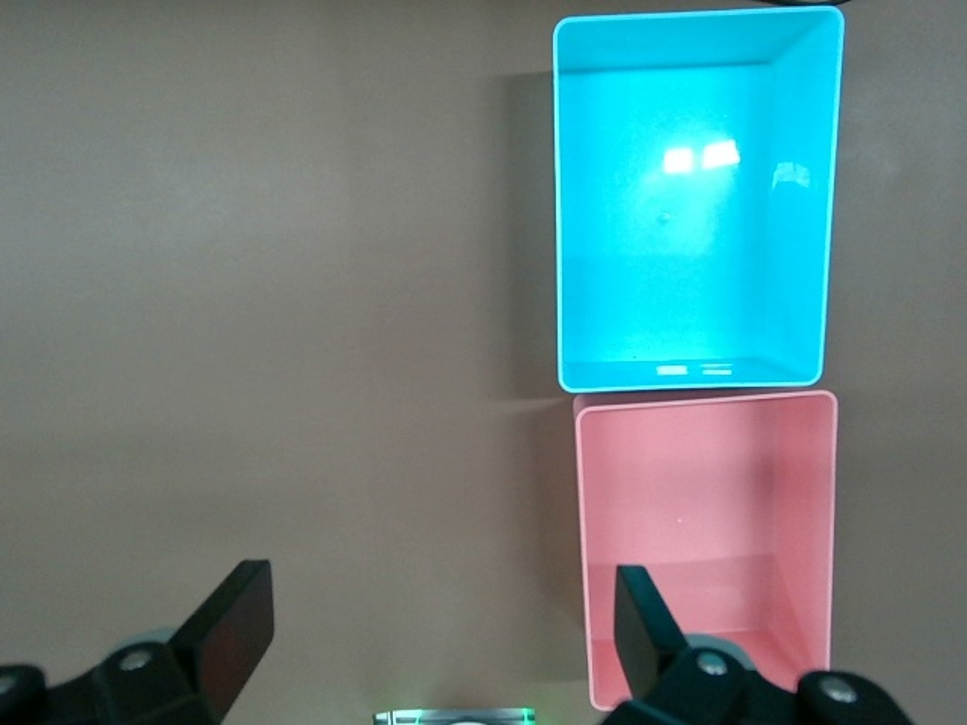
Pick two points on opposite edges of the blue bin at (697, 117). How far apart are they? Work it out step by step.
True size ≈ 24.8 cm
Edge pixels: (558, 201), (832, 197)
Size in pixels = √((832 − 558)² + (201 − 197)²) = 274 px
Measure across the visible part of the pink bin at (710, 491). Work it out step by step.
True size ≈ 24.8 cm
Edge pixels: (582, 553), (831, 546)
Size in pixels = √((831 − 582)² + (553 − 546)²) = 249 px
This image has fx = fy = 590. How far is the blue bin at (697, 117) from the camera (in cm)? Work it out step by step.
Distance from the camera = focal length × true size / size in pixels = 590 × 24.8 / 274 = 53.4 cm
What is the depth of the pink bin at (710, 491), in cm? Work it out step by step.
Distance from the camera = focal length × true size / size in pixels = 590 × 24.8 / 249 = 58.8 cm
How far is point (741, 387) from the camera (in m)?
0.56
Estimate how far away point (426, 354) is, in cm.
62.9
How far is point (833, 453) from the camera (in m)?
0.55
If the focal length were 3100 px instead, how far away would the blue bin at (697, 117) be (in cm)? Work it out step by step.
Distance from the camera = focal length × true size / size in pixels = 3100 × 24.8 / 274 = 280.6 cm
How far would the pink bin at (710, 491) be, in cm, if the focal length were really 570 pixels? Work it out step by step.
Distance from the camera = focal length × true size / size in pixels = 570 × 24.8 / 249 = 56.8 cm
